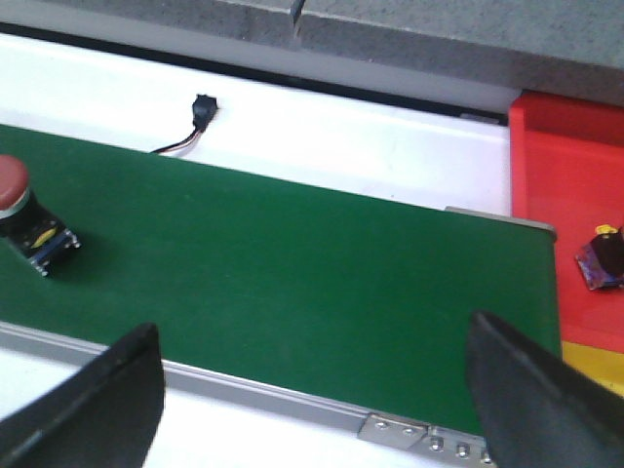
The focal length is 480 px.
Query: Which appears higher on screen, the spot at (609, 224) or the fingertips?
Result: The spot at (609, 224)
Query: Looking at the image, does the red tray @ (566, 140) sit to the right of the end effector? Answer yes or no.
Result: Yes
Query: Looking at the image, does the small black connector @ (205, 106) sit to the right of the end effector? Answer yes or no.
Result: No
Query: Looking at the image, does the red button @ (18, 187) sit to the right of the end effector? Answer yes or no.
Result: No
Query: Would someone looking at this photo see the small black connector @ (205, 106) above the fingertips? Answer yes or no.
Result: Yes
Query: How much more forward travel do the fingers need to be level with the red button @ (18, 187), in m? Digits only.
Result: 0.158
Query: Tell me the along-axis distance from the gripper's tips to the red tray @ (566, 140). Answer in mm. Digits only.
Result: 370
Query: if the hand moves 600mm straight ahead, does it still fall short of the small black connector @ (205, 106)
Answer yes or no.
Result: No
